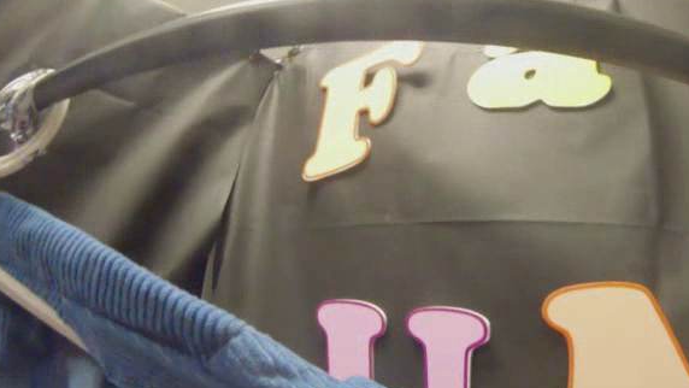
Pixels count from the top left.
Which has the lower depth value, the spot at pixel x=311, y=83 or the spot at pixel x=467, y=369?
the spot at pixel x=467, y=369
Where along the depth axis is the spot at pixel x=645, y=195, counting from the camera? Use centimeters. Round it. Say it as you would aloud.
thirty-six centimetres
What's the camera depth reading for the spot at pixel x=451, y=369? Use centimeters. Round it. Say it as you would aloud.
forty centimetres
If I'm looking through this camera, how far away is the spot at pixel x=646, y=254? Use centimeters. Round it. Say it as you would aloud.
thirty-two centimetres
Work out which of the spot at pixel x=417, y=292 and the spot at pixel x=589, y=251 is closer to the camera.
the spot at pixel x=589, y=251
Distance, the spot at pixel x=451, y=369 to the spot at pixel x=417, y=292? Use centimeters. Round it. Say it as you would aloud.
thirteen centimetres
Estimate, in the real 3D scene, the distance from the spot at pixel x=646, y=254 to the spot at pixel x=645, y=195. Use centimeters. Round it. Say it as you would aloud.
nine centimetres
